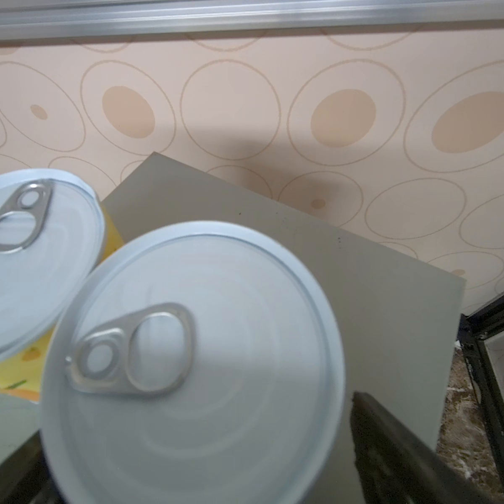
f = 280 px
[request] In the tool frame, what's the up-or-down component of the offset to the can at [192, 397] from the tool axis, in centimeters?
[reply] 2.8cm up.
